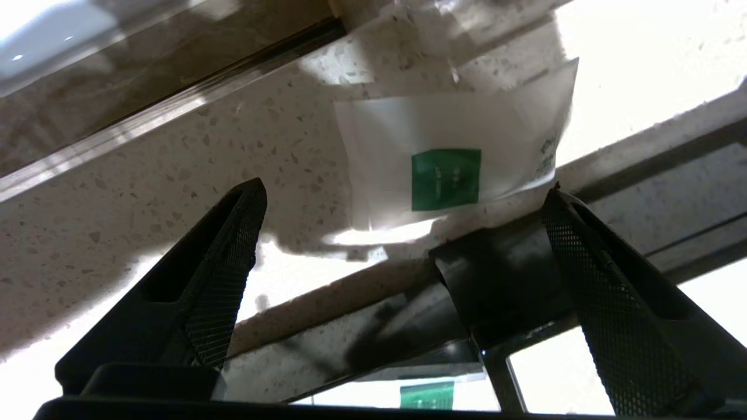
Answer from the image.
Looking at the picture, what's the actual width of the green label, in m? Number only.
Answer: 0.026
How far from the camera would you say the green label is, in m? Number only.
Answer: 0.146
